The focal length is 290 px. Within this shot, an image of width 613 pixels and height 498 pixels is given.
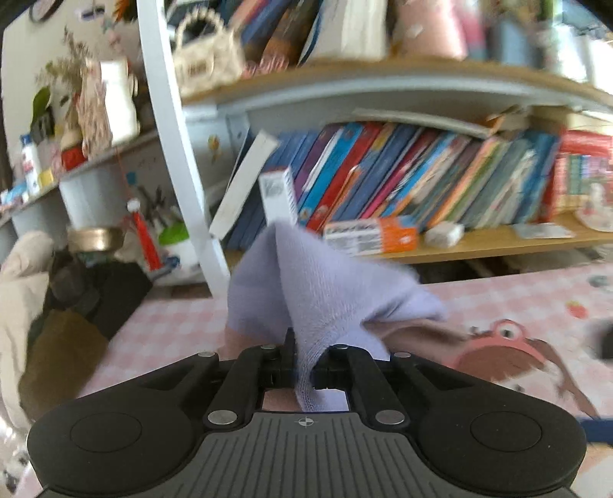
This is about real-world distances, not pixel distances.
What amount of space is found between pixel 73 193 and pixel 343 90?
0.66 m

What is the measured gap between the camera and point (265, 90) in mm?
384

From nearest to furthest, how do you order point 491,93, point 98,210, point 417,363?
1. point 417,363
2. point 491,93
3. point 98,210

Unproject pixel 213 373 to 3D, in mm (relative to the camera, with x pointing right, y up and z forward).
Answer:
(-30, -35, 84)

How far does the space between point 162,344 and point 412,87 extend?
579mm

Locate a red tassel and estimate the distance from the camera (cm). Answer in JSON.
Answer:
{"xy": [144, 234], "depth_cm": 46.3}

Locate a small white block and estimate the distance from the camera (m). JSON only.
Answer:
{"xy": [444, 234], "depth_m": 0.409}

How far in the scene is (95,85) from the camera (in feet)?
0.98

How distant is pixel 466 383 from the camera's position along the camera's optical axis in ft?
0.23

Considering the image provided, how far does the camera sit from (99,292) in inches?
17.31

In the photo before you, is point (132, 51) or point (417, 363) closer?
point (417, 363)

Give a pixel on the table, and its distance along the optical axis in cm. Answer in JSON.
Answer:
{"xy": [517, 291], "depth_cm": 34.6}

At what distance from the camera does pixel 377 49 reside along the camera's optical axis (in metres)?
0.27

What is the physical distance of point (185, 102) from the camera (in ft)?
1.13

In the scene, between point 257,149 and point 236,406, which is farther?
point 257,149

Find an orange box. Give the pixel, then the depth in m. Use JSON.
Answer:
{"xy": [370, 239], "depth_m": 0.432}

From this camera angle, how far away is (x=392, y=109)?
1.759 ft

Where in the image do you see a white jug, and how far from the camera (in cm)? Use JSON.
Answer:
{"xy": [119, 100], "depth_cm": 32.7}

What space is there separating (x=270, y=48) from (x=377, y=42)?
176 mm

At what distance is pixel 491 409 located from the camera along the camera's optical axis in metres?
0.05

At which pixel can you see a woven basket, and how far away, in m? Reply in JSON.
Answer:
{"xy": [205, 58], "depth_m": 0.311}

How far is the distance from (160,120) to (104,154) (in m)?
0.21

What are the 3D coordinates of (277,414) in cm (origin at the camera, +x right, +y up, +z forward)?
(-0.7, -3.6, 6.1)
